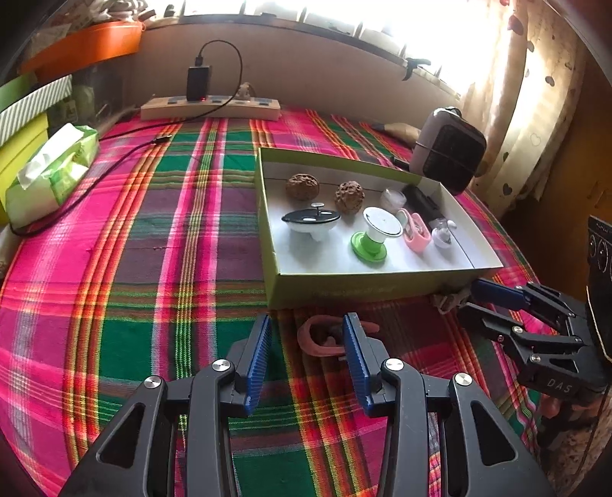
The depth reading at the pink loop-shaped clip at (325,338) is 133 millimeters.
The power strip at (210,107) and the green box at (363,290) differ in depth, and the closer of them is the green box.
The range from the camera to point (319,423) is 103 millimeters.
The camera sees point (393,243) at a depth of 210 millimeters.
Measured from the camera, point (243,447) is 86 millimeters away.
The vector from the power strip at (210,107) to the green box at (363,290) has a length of 374 millimeters.
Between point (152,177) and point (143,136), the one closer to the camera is point (152,177).
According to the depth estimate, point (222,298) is 136 millimeters from the camera.
